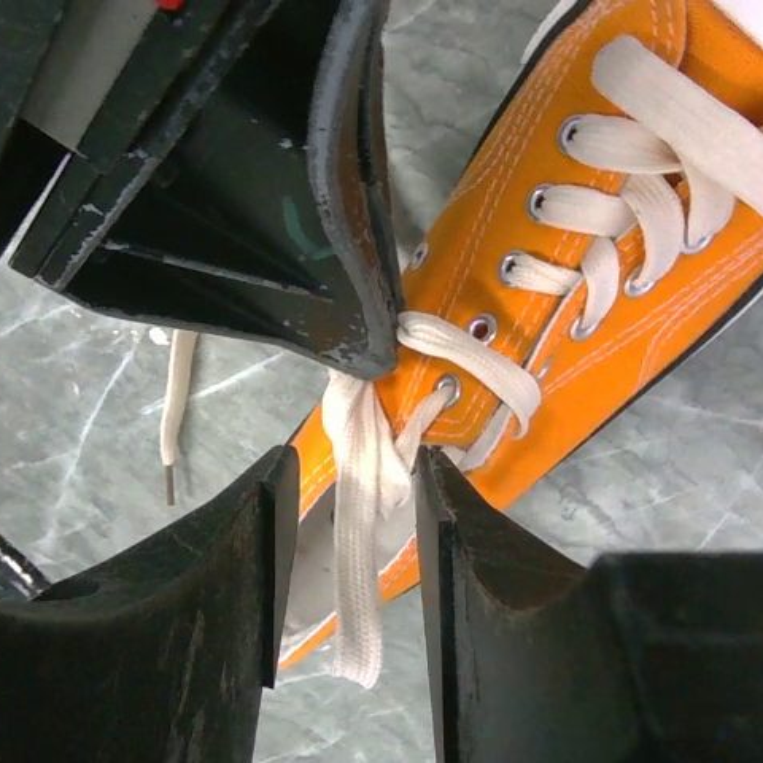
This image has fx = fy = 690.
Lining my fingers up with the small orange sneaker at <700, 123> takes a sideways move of 7 cm right.
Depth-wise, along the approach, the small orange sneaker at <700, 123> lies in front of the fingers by 5 cm.
